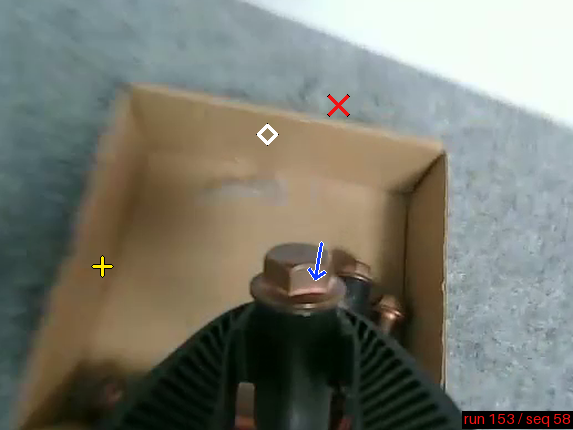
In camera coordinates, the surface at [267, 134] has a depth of 26.2 cm.
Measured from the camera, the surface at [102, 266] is 23.6 cm away.
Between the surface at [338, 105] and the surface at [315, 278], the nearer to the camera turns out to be the surface at [315, 278].
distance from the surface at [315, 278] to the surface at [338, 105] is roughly 22.0 cm
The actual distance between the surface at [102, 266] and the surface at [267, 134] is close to 10.2 cm.
